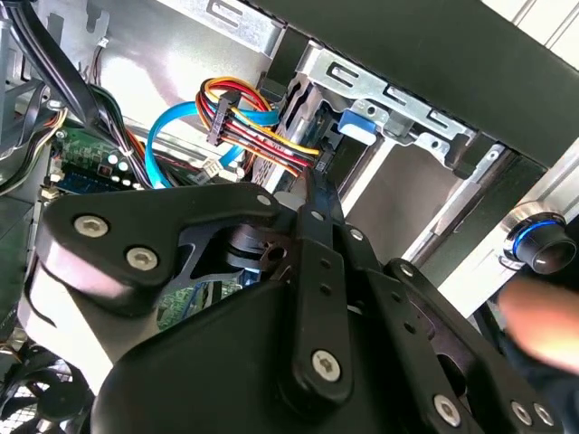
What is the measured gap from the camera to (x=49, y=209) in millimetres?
69

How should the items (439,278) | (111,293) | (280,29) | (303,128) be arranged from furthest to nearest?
(439,278)
(303,128)
(280,29)
(111,293)

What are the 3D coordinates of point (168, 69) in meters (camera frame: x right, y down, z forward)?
(-0.095, -0.116, 0.284)

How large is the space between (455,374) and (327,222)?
0.059 meters

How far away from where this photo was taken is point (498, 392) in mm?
82

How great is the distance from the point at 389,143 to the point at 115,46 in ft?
0.752

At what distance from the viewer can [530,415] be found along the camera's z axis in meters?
0.079

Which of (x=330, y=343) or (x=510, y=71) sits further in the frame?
(x=510, y=71)

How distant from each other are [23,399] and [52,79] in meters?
0.313

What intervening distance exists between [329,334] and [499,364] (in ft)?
0.173

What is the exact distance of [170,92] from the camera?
0.294 meters

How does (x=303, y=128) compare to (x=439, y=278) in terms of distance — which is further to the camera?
(x=439, y=278)

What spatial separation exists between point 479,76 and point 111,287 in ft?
0.465

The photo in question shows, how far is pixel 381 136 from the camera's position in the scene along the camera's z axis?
0.556 feet

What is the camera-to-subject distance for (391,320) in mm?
83

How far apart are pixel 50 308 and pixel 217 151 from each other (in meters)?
0.264

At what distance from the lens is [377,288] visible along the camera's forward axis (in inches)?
3.68

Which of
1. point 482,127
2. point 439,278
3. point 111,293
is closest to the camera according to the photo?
point 111,293

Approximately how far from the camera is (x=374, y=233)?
0.865 feet

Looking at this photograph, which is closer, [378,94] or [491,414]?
[491,414]

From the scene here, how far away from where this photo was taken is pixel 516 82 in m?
0.137

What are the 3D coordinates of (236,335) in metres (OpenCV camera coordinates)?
(-0.010, 0.024, 0.070)

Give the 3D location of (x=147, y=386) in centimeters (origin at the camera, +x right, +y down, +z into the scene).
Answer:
(-2.1, 2.6, 5.4)
